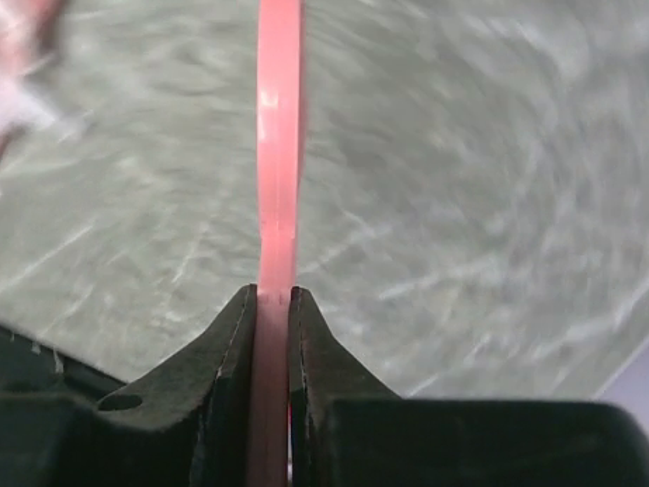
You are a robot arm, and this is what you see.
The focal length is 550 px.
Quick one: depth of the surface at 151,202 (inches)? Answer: ~12.7 in.
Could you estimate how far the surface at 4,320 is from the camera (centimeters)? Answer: ~33.3 cm.
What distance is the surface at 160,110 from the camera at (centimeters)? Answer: ~30.4 cm.
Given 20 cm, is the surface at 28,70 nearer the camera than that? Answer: Nope.
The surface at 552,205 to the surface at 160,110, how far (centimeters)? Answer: ~25.1 cm.
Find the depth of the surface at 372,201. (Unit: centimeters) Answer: ~34.2 cm.
